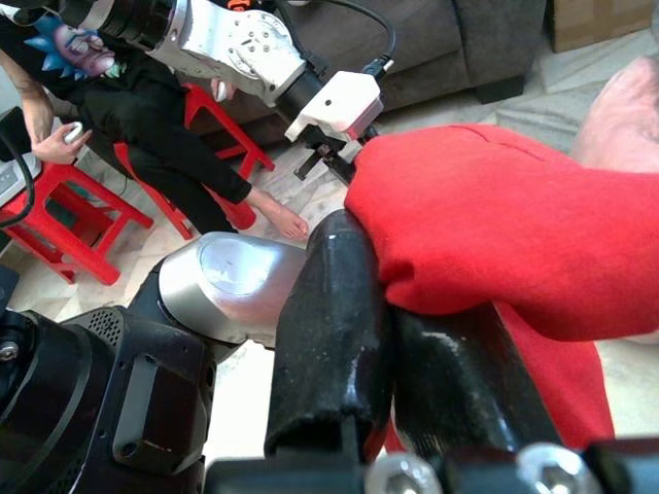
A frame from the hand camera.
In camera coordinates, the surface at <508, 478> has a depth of 5.3 cm.
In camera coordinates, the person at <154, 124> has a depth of 102.7 cm.
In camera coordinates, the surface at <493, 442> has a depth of 6.3 cm.
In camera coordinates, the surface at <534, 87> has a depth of 105.3 cm.
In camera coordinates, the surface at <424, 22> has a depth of 95.0 cm.
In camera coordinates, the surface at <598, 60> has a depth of 100.5 cm.
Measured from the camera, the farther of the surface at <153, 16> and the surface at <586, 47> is the surface at <586, 47>.
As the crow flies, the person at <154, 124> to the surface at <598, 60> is 109.8 cm.
